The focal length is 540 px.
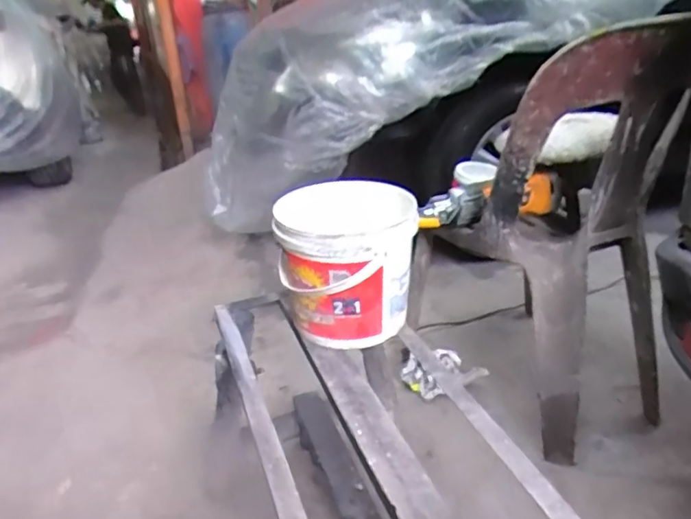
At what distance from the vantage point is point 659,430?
3.525ft

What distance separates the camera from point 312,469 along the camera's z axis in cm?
101.2

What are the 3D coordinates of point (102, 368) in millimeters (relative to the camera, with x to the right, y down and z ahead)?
(-666, 298, 1489)

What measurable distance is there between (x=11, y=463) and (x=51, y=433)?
9.8 cm

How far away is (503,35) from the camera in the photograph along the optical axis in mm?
1421

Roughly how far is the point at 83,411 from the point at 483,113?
4.264 ft

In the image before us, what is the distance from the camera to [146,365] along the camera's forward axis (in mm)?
1424

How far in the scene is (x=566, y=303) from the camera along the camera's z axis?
0.942 meters

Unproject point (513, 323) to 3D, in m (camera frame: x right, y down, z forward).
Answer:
(0.434, 0.163, 1.400)

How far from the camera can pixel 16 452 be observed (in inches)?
49.13

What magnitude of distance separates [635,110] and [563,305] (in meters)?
0.334

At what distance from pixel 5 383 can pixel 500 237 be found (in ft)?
4.862

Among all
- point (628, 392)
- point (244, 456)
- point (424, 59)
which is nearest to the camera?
point (244, 456)

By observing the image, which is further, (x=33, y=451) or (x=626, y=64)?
(x=33, y=451)

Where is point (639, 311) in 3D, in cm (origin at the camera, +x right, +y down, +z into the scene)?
(55.4, 9.7, 102.2)

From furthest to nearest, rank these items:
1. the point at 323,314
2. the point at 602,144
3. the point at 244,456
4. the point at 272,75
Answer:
the point at 272,75 > the point at 244,456 > the point at 602,144 > the point at 323,314

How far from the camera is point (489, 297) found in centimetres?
161.7

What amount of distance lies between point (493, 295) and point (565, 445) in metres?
0.678

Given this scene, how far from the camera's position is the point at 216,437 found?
1067mm

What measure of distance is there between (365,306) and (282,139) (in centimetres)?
101.6

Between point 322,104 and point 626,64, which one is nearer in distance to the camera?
point 626,64

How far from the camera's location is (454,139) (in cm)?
152.5

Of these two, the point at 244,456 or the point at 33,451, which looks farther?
the point at 33,451
